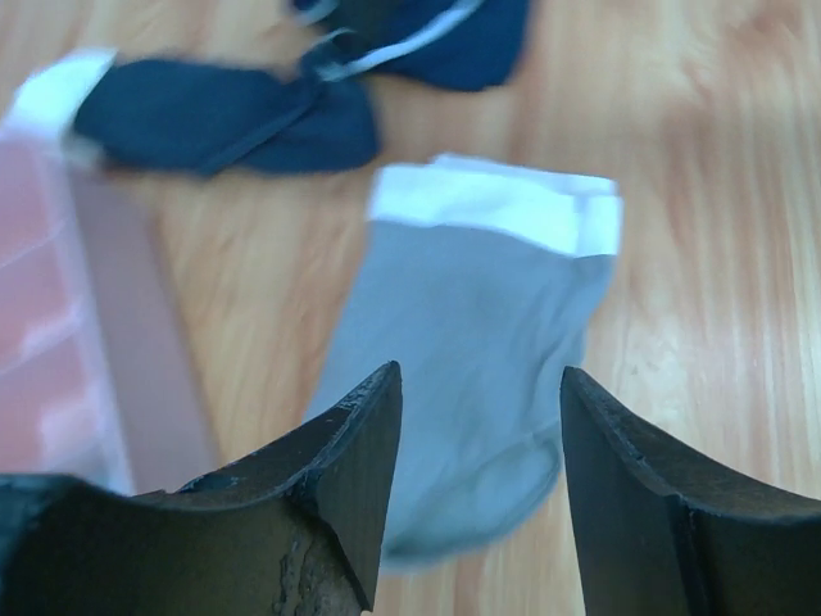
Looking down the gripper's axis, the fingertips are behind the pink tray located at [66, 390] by 3.6 inches.
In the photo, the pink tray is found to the left of the gripper.
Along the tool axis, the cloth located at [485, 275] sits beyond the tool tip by 4.5 inches.
